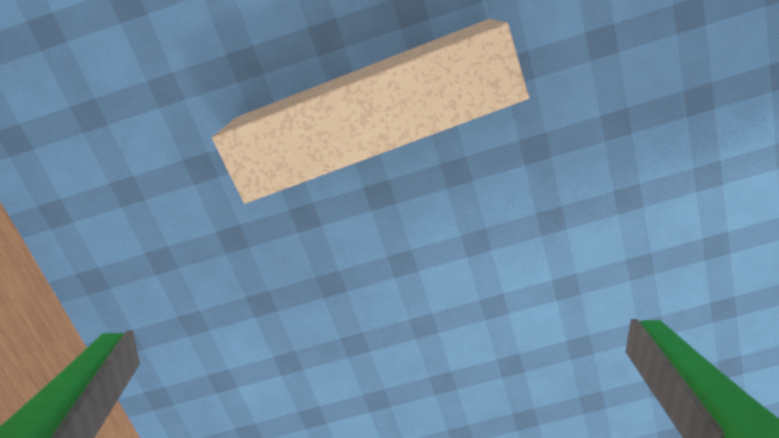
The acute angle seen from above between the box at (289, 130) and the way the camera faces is 71°.
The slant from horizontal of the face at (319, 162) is 0°.
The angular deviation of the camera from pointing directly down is 21°.
